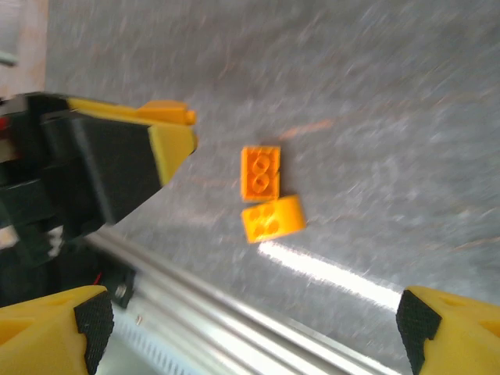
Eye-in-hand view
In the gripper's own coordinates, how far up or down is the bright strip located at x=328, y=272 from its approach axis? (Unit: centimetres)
The gripper should go 11.8 centimetres down.
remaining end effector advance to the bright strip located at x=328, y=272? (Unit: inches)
5.7 inches in the pointing direction.
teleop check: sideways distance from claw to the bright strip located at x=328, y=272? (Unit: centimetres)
Close to 6.7 centimetres to the right.
